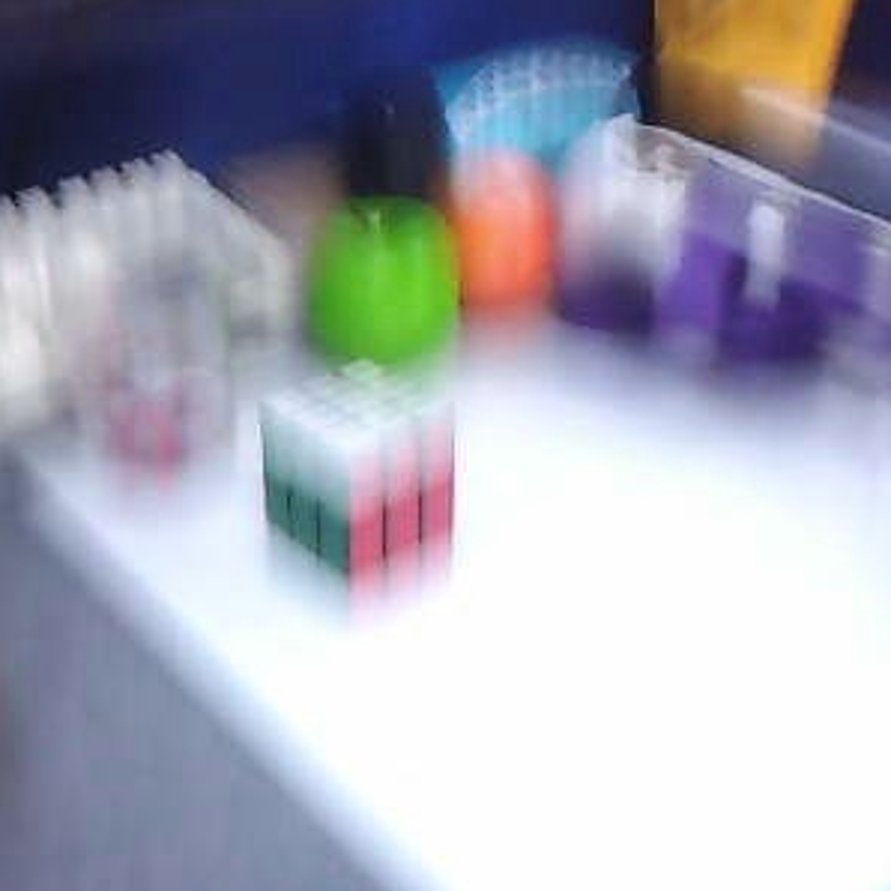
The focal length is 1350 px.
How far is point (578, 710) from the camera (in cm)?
48.1
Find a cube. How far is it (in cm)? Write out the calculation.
Pixel: (357, 449)
Edge pixels: (357, 378), (357, 587)
Apparent span = 587 − 378 = 209 px
Physical span ≈ 8.7 cm
Depth = focal length × physical span ÷ apparent span = 1350 × 8.7 ÷ 209 = 56.2 cm
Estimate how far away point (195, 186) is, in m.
0.733
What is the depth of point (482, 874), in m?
0.421
